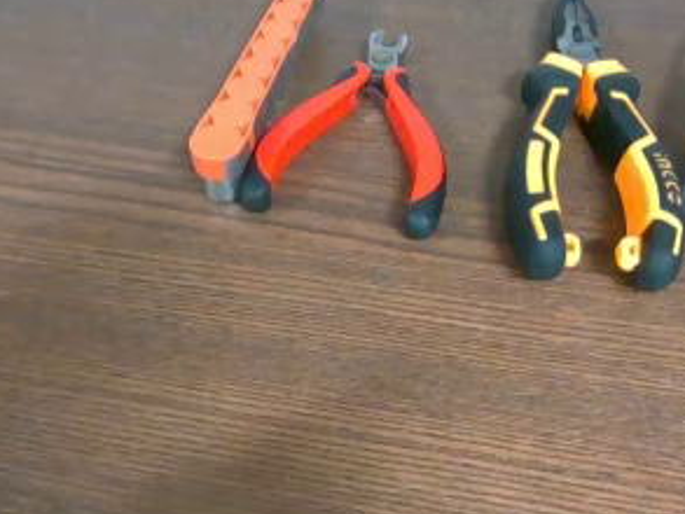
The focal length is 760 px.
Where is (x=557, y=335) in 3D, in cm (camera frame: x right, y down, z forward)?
(6.8, 2.5, 24.0)

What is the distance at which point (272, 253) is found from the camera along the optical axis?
0.26m

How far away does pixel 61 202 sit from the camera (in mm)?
277

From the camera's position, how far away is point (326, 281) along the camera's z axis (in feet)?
0.83

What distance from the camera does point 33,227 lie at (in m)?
0.27

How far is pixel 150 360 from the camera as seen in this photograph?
23.4 centimetres

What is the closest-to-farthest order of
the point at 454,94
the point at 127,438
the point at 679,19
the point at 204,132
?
the point at 127,438, the point at 204,132, the point at 454,94, the point at 679,19

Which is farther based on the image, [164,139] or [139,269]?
[164,139]

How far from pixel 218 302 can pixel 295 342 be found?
30mm

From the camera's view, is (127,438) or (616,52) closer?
(127,438)

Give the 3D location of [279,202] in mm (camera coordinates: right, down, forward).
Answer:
(-23, -19, 276)

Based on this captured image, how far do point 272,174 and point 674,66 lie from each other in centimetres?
18.0

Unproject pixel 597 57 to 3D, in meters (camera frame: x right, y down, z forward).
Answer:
(0.099, -0.077, 0.302)

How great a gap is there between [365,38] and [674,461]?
21.5cm

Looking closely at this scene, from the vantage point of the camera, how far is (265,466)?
0.21 metres

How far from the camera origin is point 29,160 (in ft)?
0.95

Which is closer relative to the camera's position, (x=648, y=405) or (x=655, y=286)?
(x=648, y=405)

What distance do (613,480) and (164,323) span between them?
143 mm

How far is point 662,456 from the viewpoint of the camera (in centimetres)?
21.4

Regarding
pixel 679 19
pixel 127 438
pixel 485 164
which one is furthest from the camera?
pixel 679 19

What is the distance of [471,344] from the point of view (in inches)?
9.38

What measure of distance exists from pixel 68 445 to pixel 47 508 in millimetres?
19

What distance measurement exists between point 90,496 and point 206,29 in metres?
0.22
